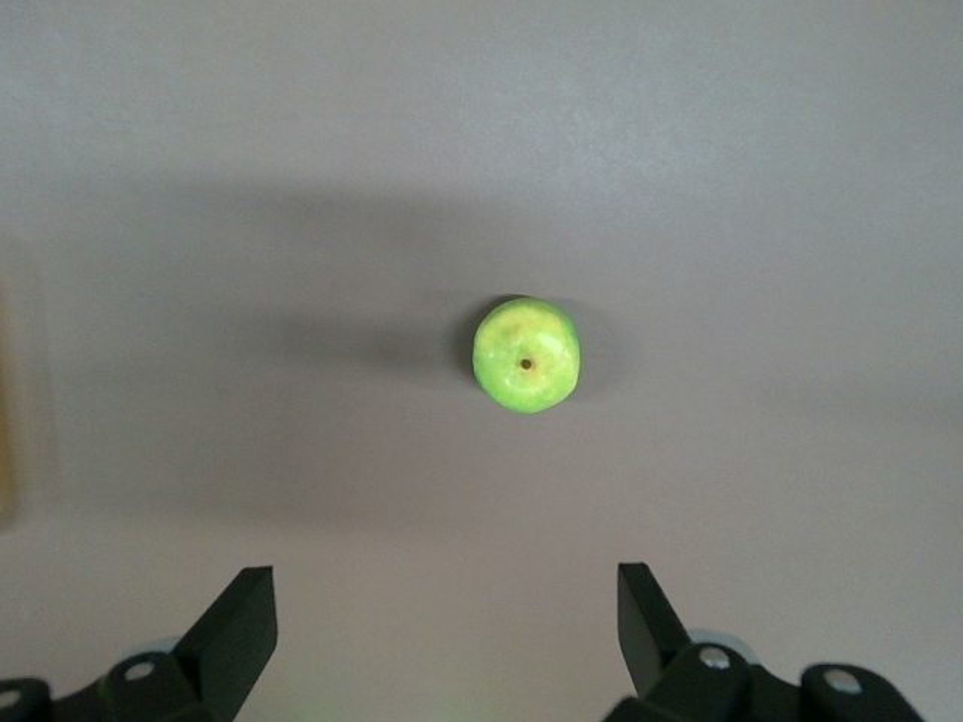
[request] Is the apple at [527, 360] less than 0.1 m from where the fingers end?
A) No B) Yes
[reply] A
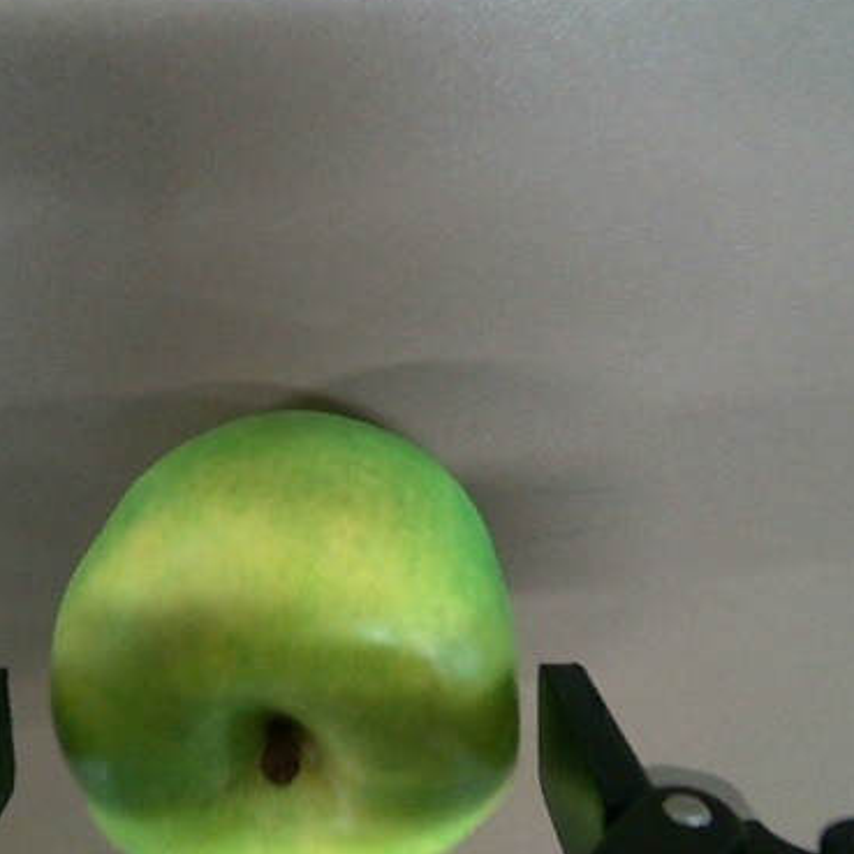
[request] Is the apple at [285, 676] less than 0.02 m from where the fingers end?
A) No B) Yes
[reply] A
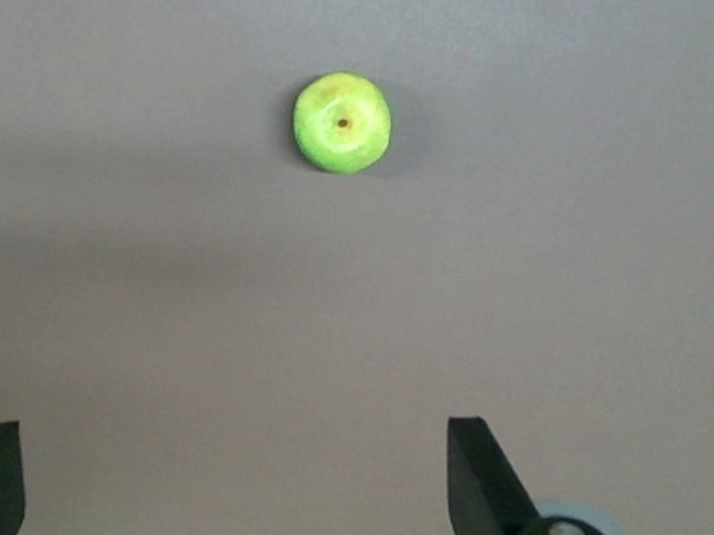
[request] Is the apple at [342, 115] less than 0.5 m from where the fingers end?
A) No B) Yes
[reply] B
